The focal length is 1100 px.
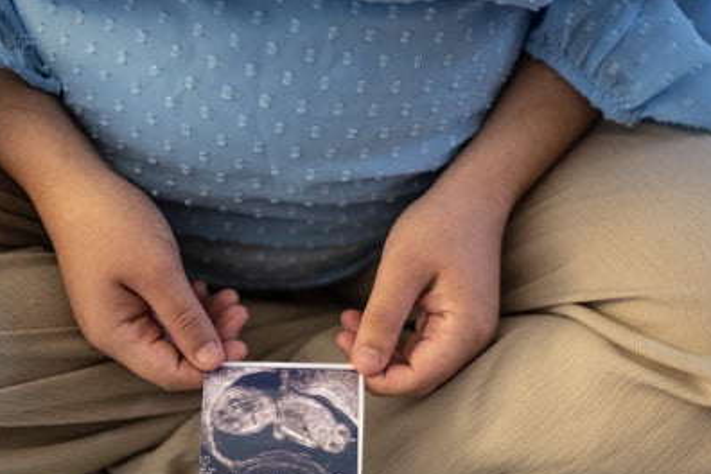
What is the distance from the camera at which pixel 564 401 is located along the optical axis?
799mm

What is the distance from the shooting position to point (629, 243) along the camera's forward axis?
83 cm

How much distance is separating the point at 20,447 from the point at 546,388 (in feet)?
1.35

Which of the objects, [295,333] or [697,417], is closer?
[697,417]

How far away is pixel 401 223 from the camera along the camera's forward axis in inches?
33.2

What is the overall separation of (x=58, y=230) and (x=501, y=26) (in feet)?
1.21

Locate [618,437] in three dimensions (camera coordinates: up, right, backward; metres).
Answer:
(-0.15, 0.19, -0.79)

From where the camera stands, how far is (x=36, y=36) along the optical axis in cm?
82

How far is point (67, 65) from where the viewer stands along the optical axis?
82cm

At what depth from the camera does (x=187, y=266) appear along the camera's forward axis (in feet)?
3.10

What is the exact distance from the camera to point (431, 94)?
829 millimetres

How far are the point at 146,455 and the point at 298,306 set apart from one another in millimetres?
184

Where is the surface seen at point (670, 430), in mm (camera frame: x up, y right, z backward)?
(-140, 230, -788)

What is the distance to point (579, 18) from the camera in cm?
87

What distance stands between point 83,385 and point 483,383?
0.31 metres

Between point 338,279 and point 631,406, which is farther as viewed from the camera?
point 338,279

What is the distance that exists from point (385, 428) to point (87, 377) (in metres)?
0.23

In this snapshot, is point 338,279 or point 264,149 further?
point 338,279

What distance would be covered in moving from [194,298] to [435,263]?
0.59 feet

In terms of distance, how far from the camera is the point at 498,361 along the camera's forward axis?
828mm

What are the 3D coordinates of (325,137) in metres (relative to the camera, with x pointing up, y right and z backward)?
(0.07, -0.02, -0.82)
